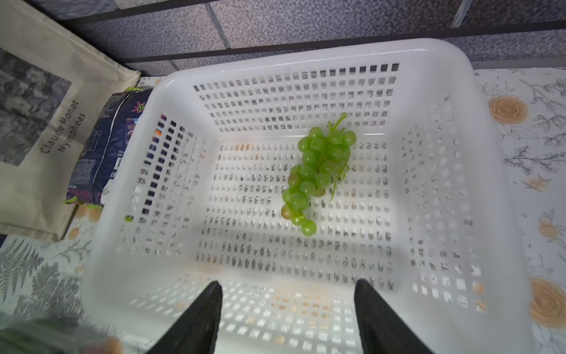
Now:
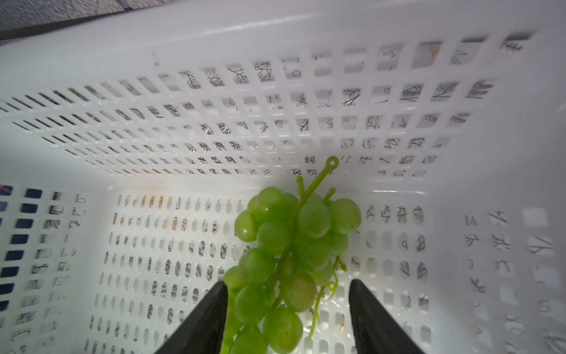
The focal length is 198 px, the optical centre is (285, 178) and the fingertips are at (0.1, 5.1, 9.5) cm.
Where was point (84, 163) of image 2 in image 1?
[212, 123]
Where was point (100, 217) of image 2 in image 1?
[212, 156]
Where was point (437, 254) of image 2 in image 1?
[392, 161]
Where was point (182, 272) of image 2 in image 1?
[262, 179]
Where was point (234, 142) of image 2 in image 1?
[296, 106]
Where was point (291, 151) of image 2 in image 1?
[318, 112]
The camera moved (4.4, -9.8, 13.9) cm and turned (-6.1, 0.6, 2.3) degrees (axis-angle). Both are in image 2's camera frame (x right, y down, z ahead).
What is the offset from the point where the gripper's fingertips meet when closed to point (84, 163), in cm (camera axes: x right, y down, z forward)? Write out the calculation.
Match in image 1: (212, 123)
Lens distortion: small
With the camera's turn undone = (212, 123) rotated by (6.1, -0.6, -2.3) degrees = (204, 102)
Shift in x = 204 - 84 = 120 px
Pixels from centre = 204 - 285 = -81 px
Depth = (focal length · move right - pixels from centre · move ahead) / shift = (198 · 4.4 - (-81) · 13.9) / 120 = (871.2 - (-1125.9)) / 120 = 1997.1 / 120 = 16.6 cm
Right of the camera = (x - centre x) · depth / focal length = (84 - 285) · 16.6 / 198 = -16.9 cm
Down from the camera = (y - centre y) · depth / focal length = (163 - 178) · 16.6 / 198 = -1.3 cm
Offset = (right, down, depth) - fingertips = (-16.9, -1.3, 16.6) - (0.1, 5.1, 9.5) = (-17.0, -6.4, 7.1) cm
Between the fingers? no
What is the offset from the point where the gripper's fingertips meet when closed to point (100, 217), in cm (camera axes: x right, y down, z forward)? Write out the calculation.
Match in image 1: (212, 156)
Lens distortion: small
With the camera's turn undone = (212, 156) rotated by (6.1, -0.6, -2.3) degrees = (207, 137)
Shift in x = 207 - 100 = 107 px
Pixels from centre = 207 - 285 = -78 px
Depth = (focal length · move right - pixels from centre · move ahead) / shift = (198 · 4.4 - (-78) · 13.9) / 107 = (871.2 - (-1084.2)) / 107 = 1955.4 / 107 = 18.3 cm
Right of the camera ≈ -17.1 cm
Down from the camera ≈ 3.4 cm
Offset = (right, down, depth) - fingertips = (-17.1, 3.4, 18.3) - (0.1, 5.1, 9.5) = (-17.2, -1.7, 8.8) cm
Between the fingers? no
